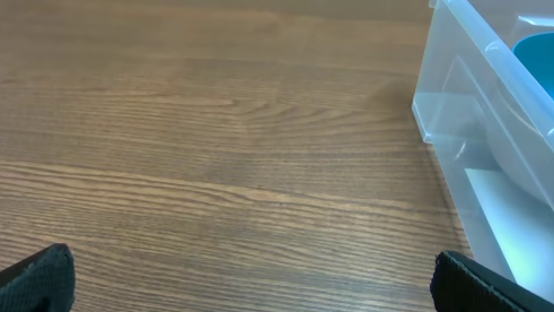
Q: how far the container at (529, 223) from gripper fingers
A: around 28.0cm
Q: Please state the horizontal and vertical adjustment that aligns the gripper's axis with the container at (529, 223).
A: 21.0cm right, 11.2cm down
